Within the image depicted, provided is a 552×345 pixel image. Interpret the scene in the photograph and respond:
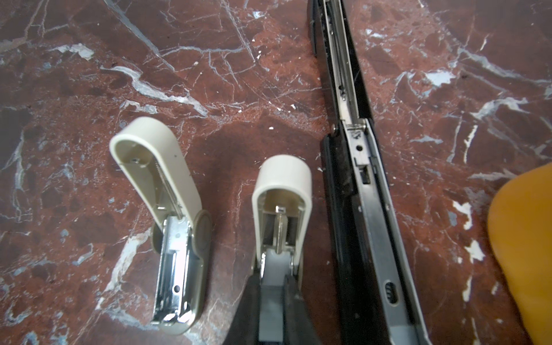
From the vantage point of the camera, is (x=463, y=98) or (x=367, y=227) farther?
(x=463, y=98)

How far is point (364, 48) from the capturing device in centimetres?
17.2

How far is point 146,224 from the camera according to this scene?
140 mm

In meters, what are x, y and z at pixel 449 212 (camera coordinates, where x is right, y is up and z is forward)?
(0.118, -0.023, 0.126)

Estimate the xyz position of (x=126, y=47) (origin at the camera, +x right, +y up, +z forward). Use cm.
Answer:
(-14.4, 12.0, 19.7)

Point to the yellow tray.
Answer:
[522,238]

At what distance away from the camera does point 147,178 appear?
9.7 cm

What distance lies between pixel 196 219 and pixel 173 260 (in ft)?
0.087

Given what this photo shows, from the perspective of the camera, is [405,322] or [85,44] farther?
[85,44]

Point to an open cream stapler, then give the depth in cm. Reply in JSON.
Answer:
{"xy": [162, 167], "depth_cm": 8.5}

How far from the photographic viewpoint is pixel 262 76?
6.76 inches

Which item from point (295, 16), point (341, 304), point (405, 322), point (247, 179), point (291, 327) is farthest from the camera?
point (295, 16)

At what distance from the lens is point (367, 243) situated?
0.096m

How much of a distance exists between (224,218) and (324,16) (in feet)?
0.533

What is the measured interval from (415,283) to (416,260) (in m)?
0.012

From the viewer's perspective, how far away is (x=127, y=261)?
13.3 cm

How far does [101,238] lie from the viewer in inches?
5.47

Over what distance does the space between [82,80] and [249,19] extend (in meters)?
0.171

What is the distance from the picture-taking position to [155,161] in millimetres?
94
